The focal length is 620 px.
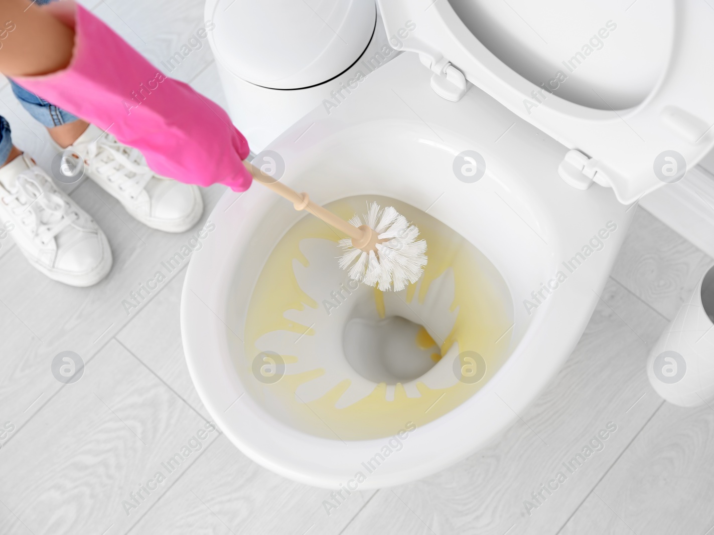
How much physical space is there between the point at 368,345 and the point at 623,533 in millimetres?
499

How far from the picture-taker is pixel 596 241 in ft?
2.20

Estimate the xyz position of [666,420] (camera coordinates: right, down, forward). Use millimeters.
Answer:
(504, 249, 998)

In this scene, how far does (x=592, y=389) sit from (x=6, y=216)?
107 cm

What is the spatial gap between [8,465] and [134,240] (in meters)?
0.44

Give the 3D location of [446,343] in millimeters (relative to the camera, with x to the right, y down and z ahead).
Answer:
(129, 110, 887)

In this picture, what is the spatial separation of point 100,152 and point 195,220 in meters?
0.21

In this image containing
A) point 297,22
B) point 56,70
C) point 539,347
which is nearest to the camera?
point 56,70

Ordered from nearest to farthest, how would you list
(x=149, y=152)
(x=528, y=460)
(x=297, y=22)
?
(x=149, y=152), (x=297, y=22), (x=528, y=460)

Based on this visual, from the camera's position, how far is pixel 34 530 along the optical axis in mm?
1044

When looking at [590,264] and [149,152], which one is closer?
[149,152]

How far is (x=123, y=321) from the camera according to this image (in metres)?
1.12

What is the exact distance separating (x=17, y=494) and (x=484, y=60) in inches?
40.1

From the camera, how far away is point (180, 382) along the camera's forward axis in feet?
3.56

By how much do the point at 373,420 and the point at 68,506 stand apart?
0.63m

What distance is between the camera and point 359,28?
88cm

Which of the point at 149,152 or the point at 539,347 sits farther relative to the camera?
the point at 539,347

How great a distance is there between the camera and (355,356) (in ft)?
2.91

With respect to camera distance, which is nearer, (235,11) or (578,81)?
(578,81)

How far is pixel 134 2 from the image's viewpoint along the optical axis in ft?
4.23

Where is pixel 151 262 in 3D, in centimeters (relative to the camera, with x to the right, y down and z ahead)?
(-38, -1, 115)

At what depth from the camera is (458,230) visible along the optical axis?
828 mm

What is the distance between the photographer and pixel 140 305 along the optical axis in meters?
1.13
